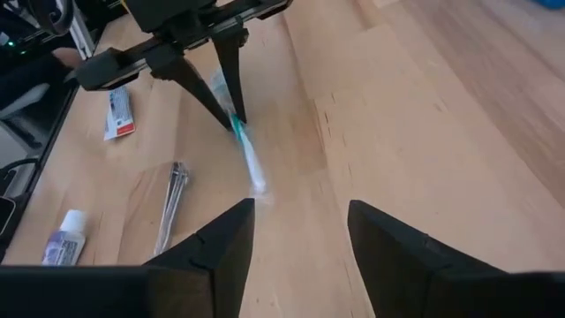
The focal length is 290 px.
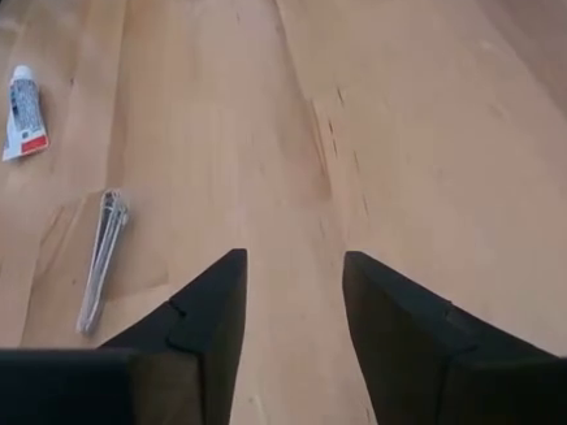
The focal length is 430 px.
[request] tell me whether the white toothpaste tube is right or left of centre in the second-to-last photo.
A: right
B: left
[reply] B
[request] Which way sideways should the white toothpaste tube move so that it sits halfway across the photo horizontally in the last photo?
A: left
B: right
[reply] B
